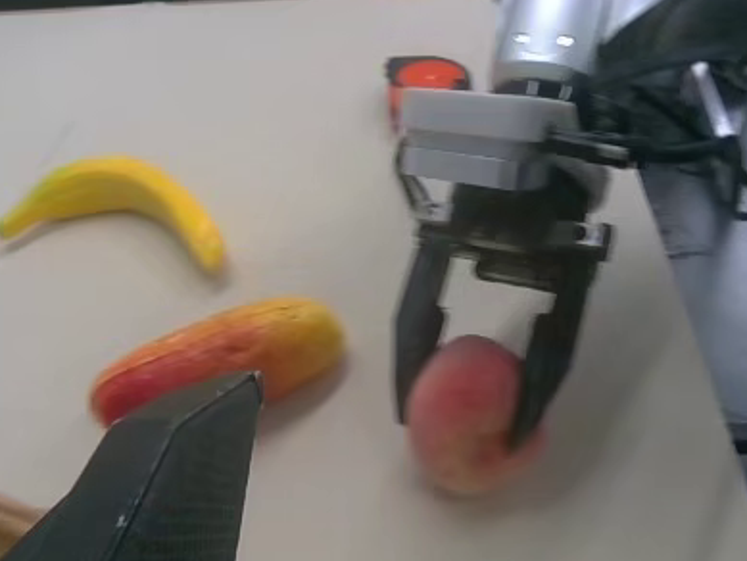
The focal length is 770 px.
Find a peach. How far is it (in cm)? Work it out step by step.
Position in the image: (465, 392)
Opposite edges: (446, 346), (494, 489)
Size in the image = √((494 − 446)² + (489 − 346)²) = 151 px
Physical size ≈ 5.8 cm
Distance from the camera = focal length × physical size / size in the image = 770 × 5.8 / 151 = 29.6 cm
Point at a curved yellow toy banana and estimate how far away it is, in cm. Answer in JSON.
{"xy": [102, 183], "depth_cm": 46.0}
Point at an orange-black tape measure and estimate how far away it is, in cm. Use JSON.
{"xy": [427, 72], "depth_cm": 52.4}
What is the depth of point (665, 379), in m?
0.344
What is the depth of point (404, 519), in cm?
30.2
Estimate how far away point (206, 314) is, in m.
0.401
